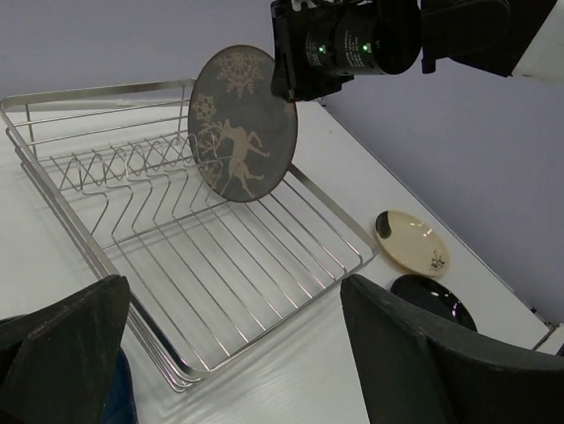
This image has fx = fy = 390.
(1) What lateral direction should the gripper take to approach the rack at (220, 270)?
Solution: Left
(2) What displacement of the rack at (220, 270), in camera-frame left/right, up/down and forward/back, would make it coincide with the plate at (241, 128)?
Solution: 2.9 cm to the right, 20.3 cm up and 3.5 cm forward
